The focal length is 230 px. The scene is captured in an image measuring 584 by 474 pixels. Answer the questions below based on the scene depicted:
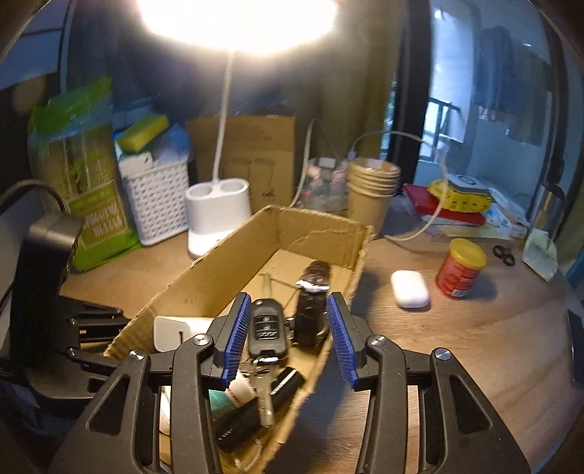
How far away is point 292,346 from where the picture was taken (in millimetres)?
189

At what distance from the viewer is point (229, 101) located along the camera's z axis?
330 millimetres

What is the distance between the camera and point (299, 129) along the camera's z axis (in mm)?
299

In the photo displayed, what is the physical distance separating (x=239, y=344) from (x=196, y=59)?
47.0 centimetres

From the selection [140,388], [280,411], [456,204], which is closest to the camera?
[140,388]

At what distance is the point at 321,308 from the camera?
16.6cm

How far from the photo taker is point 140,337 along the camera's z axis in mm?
133

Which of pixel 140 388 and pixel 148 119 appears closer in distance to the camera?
pixel 140 388

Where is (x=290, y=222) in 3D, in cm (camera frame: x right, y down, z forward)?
(0.2, -1.9, 27.7)

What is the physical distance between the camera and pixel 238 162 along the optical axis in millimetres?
318

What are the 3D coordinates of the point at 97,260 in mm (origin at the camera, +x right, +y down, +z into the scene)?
(-289, 34, 247)

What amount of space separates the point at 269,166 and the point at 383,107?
0.246 metres

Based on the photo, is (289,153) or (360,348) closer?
(360,348)

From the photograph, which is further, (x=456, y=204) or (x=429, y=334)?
(x=456, y=204)

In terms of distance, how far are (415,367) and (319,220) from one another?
0.207 metres

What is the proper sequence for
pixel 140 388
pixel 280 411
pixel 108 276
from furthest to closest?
1. pixel 108 276
2. pixel 280 411
3. pixel 140 388

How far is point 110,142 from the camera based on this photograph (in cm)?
21.2

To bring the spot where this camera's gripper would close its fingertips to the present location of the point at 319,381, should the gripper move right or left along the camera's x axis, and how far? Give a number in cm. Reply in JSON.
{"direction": "right", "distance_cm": 2.5}

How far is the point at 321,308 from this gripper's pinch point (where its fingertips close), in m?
0.047

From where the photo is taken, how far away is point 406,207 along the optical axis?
41.5cm

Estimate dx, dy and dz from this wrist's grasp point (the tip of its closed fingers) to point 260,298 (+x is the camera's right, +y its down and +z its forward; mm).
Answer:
(-32, 28, 107)

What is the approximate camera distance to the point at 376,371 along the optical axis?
0.065 m

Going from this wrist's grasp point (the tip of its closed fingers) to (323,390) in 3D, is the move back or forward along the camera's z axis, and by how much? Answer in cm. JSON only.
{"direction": "forward", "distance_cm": 2.6}

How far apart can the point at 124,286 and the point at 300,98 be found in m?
0.411

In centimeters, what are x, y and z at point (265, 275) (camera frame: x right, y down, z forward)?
(-2.8, 4.4, 26.3)

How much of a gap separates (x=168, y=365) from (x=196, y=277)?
0.412 feet

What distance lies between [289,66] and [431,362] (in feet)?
1.398
